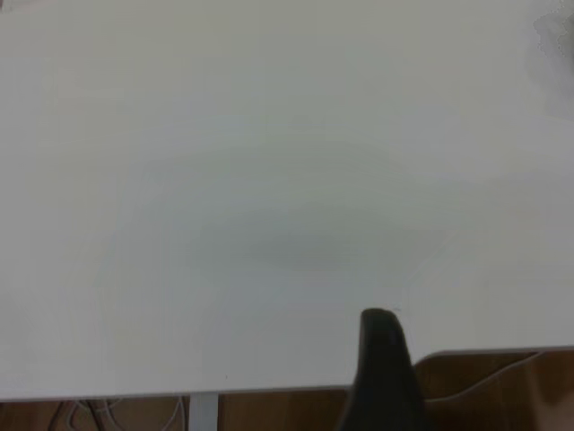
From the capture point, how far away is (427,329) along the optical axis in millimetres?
438

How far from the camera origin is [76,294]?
0.460m

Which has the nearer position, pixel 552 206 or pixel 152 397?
pixel 152 397

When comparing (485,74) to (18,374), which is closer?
(18,374)

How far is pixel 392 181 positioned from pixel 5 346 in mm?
350

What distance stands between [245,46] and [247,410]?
2.863ft

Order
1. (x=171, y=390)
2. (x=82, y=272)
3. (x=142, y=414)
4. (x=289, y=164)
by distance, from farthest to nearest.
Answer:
(x=142, y=414)
(x=289, y=164)
(x=82, y=272)
(x=171, y=390)

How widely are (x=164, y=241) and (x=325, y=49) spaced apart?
25.4 centimetres

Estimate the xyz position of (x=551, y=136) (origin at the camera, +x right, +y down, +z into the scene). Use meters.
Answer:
(0.237, -0.079, 0.511)

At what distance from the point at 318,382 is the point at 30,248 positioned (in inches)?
10.67

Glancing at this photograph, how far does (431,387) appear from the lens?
1.090 meters

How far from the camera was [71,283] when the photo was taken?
1.523 feet

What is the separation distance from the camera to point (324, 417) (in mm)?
1186

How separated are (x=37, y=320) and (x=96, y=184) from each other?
5.07 inches

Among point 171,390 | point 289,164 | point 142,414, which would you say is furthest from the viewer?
point 142,414

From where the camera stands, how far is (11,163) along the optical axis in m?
0.515

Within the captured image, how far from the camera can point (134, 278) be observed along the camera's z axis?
464 mm

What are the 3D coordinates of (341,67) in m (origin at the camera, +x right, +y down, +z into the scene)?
(0.048, -0.154, 0.551)

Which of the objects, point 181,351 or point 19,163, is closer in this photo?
point 181,351

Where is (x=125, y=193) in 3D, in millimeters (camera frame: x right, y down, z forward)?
(-152, -26, 499)

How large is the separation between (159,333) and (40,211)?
0.529 ft

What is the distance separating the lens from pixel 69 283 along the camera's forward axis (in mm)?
464

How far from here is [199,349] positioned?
17.22 inches
